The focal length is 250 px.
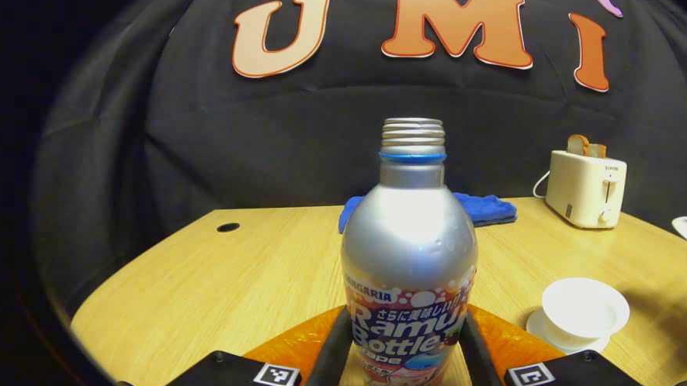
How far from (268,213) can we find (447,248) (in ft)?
1.733

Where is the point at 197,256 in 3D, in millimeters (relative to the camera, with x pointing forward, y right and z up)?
(356, -254, -114)

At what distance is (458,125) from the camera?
1.500 feet

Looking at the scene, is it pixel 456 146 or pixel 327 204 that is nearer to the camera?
pixel 456 146

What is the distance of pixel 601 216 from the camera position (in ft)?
0.848

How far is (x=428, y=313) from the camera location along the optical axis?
8.2cm

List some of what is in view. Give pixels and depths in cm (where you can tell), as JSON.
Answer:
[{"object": "white teacup", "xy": [584, 308]}, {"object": "silver water bottle", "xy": [407, 247]}, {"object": "wooden table", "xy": [213, 286], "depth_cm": 27.4}]

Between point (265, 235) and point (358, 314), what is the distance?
1.214 feet

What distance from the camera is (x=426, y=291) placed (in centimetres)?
7.9

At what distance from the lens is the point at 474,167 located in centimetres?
48.9

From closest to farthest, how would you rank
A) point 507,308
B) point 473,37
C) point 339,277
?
1. point 507,308
2. point 339,277
3. point 473,37

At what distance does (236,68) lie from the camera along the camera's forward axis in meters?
0.493

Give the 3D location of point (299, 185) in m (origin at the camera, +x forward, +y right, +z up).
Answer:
(0.571, -0.104, 0.020)

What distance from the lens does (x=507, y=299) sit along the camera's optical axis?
188mm

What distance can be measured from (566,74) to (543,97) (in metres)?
0.114

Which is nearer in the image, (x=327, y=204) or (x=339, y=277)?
(x=339, y=277)

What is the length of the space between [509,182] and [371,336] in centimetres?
56.0

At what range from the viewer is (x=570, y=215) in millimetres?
315
